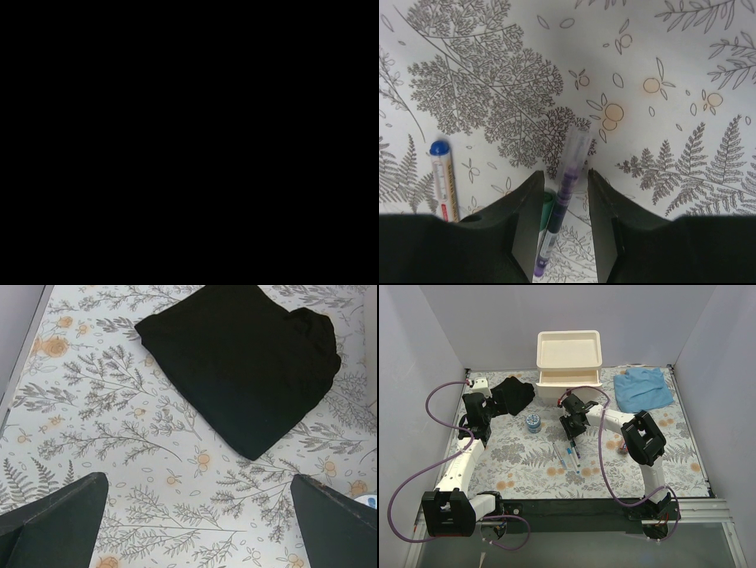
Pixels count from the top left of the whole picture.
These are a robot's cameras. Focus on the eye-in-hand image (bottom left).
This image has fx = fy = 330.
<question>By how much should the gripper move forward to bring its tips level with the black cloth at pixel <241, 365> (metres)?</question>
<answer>In the gripper's forward direction, the gap from the tips to the black cloth at pixel <241, 365> measures 0.226m.</answer>
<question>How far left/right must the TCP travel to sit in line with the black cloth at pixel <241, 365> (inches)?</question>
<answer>Relative to the jaws, the side-to-side position of the black cloth at pixel <241, 365> is 1.8in to the right.</answer>
